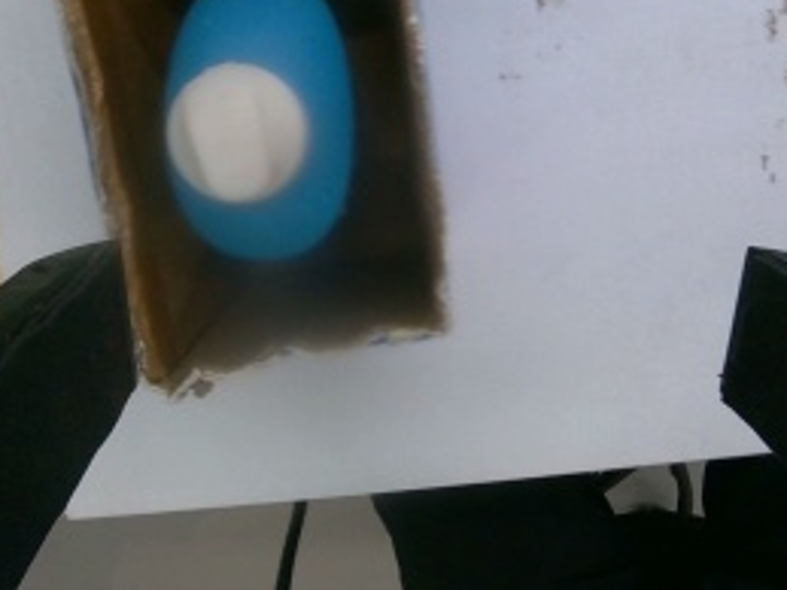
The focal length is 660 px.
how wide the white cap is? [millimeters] 33
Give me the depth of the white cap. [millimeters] 148
